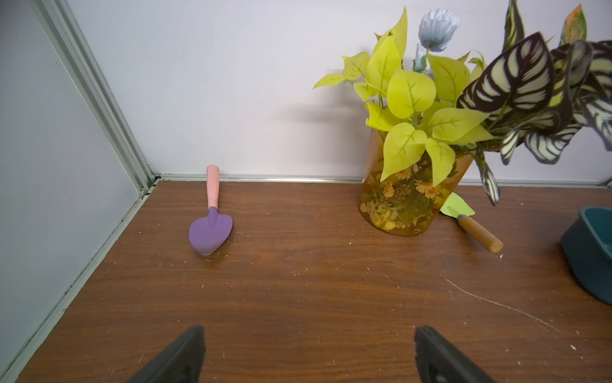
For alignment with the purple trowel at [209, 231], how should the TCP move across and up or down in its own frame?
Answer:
Left 167 millimeters and down 116 millimeters
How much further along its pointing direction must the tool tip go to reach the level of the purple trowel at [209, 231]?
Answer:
253 millimeters
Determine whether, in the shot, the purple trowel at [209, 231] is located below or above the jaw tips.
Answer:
Above
